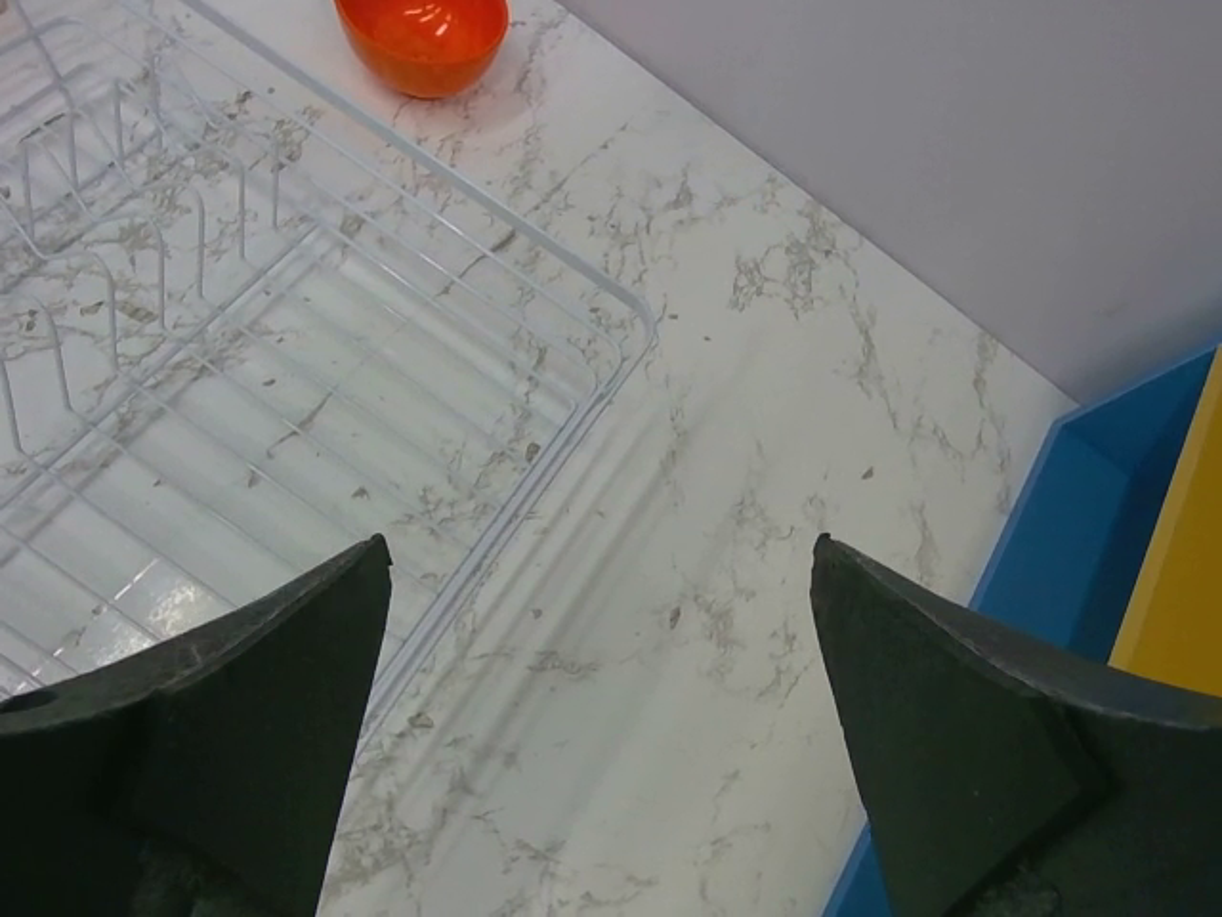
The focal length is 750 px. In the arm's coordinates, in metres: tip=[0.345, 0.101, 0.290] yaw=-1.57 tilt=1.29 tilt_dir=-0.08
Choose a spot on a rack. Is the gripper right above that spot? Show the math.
Rack: at (287, 344)
Going straight down, the gripper lands at: (469, 706)
Offset right in the image ≈ -0.120 m
Offset up in the image ≈ 0.199 m
Image right, in the arm's axes = (cos(yaw), sin(yaw)) = (cos(-1.57), sin(-1.57)) = (0.001, -1.000)
Image up, in the arm's axes = (-sin(yaw), cos(yaw)) = (1.000, 0.001)
Move = offset right * image right + offset up * image up = -0.120 * (0.001, -1.000) + 0.199 * (1.000, 0.001) = (0.199, 0.120) m
Goal = tip + move = (0.345, 0.101) + (0.199, 0.120) = (0.544, 0.221) m
Distance to move = sqrt(0.199^2 + 0.120^2) = 0.232 m
Lined up (within 0.02 m)? 0.232 >= 0.02, so no
